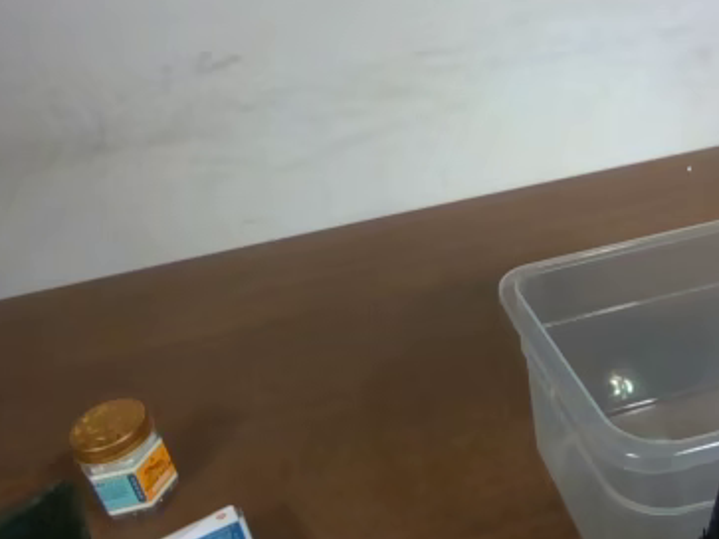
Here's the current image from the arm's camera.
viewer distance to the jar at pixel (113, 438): 31.4 centimeters
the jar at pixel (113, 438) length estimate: 5.9 centimeters
